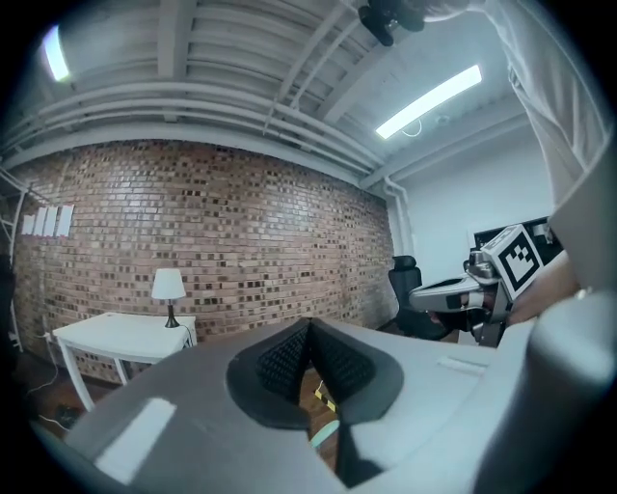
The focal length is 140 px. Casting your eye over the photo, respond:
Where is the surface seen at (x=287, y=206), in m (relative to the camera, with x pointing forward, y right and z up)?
(1.501, -0.211, 0.430)

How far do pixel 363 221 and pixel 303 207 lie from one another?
42.42 inches

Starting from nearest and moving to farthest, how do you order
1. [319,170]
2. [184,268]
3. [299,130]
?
[184,268], [299,130], [319,170]

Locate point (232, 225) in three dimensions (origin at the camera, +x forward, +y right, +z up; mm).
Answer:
(1187, -657, 195)

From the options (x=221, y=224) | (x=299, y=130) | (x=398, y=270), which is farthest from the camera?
(x=398, y=270)

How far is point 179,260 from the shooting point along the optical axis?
92.3cm

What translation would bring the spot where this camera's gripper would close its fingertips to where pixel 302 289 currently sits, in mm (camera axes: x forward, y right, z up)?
(1329, -64, -378)

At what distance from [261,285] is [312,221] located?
88.4cm

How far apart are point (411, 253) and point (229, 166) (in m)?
2.739

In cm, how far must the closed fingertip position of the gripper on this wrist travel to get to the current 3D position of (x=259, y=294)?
124.5

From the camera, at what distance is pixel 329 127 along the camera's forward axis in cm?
131.7

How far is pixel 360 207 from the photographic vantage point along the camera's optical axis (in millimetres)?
2163

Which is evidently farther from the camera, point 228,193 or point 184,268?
point 228,193

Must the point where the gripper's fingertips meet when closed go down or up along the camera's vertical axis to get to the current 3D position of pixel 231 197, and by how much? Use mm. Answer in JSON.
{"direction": "up", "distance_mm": 516}

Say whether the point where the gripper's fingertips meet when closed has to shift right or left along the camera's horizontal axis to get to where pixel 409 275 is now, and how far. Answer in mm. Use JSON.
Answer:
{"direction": "right", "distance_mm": 1193}

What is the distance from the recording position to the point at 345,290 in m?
1.737

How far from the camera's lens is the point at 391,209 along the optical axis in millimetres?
2570

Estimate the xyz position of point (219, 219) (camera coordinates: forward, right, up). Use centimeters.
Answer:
(113.3, -76.3, 24.2)

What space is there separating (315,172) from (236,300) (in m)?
1.747

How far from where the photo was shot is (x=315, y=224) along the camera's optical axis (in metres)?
1.659

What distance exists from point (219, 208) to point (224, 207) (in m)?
0.043

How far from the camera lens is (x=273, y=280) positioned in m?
1.304

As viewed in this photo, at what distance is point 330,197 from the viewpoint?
185.3 centimetres

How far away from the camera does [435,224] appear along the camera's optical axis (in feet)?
6.043

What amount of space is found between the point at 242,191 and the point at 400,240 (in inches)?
103.45

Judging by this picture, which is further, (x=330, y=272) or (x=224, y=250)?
(x=330, y=272)

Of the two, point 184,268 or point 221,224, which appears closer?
point 184,268
